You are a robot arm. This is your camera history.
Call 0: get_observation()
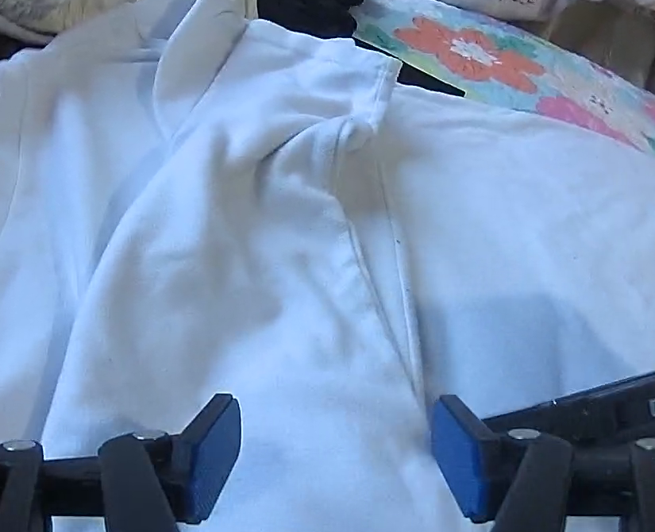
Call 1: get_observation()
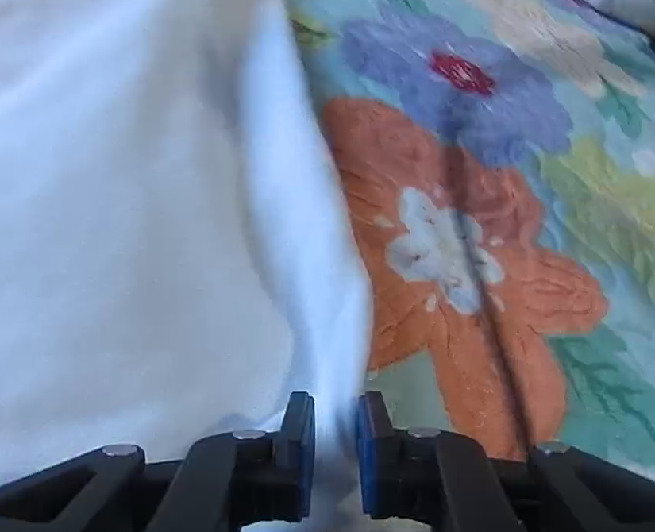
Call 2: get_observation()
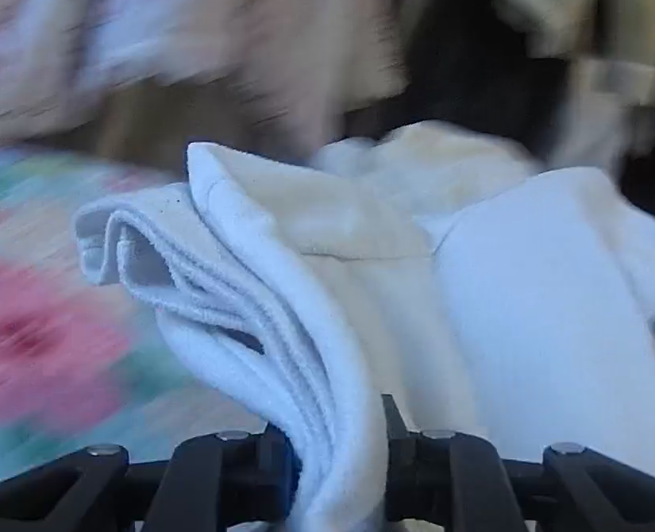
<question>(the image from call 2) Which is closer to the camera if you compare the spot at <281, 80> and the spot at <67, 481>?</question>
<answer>the spot at <67, 481></answer>
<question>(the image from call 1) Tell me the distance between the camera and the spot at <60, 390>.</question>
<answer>0.161m</answer>
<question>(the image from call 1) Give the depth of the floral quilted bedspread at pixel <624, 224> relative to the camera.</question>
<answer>0.304m</answer>
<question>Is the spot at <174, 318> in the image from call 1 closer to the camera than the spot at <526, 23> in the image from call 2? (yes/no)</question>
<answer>yes</answer>
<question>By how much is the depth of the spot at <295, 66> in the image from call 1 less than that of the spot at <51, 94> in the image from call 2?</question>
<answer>0.371m</answer>
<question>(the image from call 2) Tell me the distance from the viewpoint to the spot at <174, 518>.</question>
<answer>0.074m</answer>
